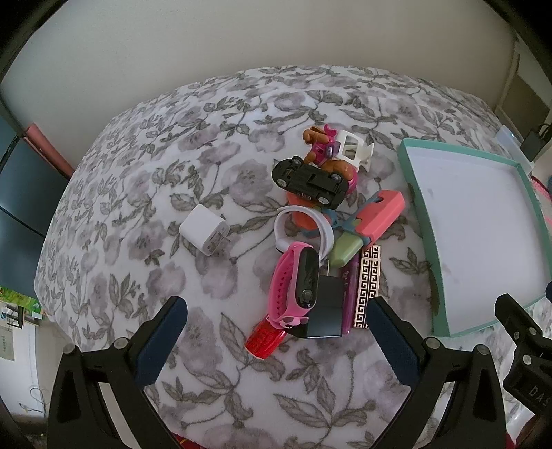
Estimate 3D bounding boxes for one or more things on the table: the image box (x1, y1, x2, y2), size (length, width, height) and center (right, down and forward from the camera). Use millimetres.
red plastic cap: [355, 190, 405, 243], [67, 33, 33], [99, -7, 195] mm
white charger adapter: [179, 204, 229, 256], [45, 40, 25], [-78, 7, 228] mm

